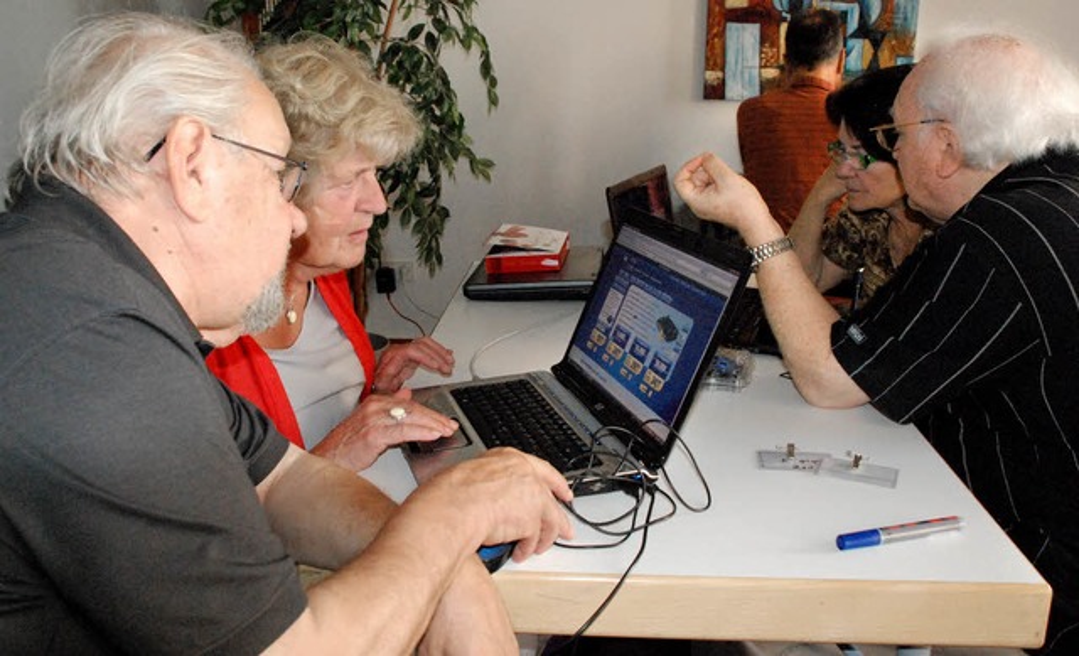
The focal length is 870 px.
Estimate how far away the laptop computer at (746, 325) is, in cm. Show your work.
Opposite edges: (751, 287), (751, 353)
Real size across the line of sight ≈ 13.0 cm
Size in the image = 353 - 287 = 66 px
Depth = focal length * real size / size in the image = 870 * 13.0 / 66 = 171.4 cm
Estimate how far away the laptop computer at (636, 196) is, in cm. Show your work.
Opposite edges: (606, 206), (670, 191)
Real size across the line of sight ≈ 18.5 cm
Size in the image = sqrt((670 - 606)^2 + (206 - 191)^2) = 66 px
Depth = focal length * real size / size in the image = 870 * 18.5 / 66 = 243.9 cm
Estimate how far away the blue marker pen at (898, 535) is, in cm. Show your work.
Opposite edges: (835, 543), (962, 522)
Real size across the line of sight ≈ 14.5 cm
Size in the image = sqrt((962 - 835)^2 + (543 - 522)^2) = 129 px
Depth = focal length * real size / size in the image = 870 * 14.5 / 129 = 97.8 cm
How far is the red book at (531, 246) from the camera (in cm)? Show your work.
Opposite edges: (486, 251), (568, 251)
Real size across the line of sight ≈ 20.7 cm
Size in the image = 568 - 486 = 82 px
Depth = focal length * real size / size in the image = 870 * 20.7 / 82 = 219.6 cm
